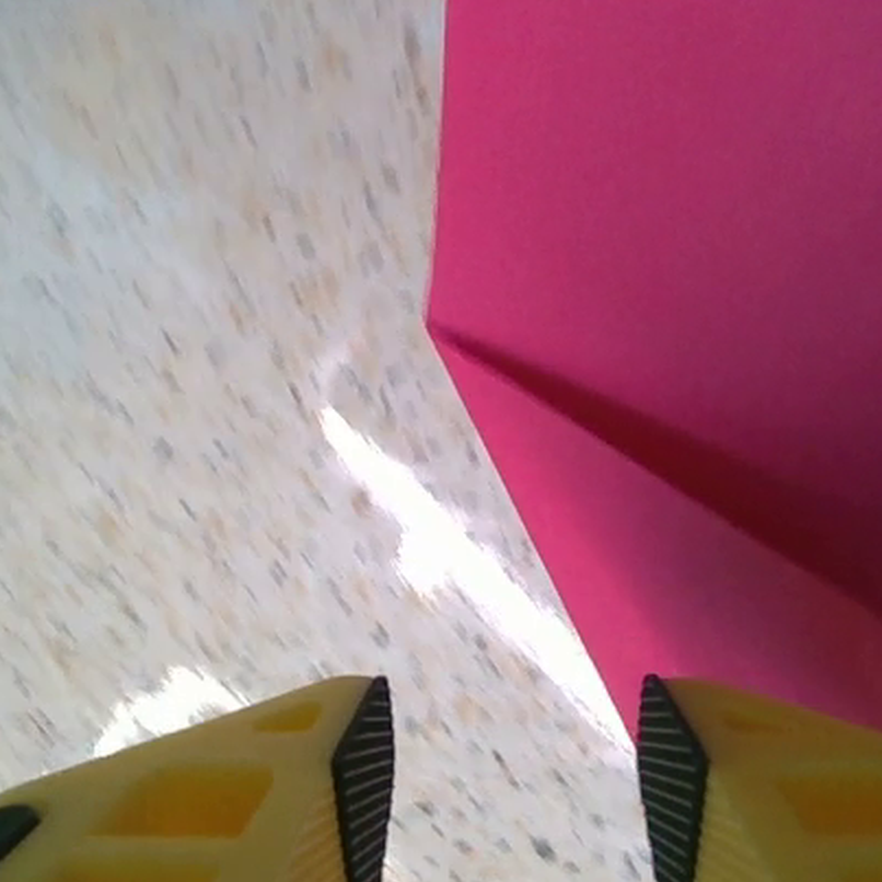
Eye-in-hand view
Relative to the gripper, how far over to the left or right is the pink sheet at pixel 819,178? Right 3.9 cm
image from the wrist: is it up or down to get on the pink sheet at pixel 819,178 Up
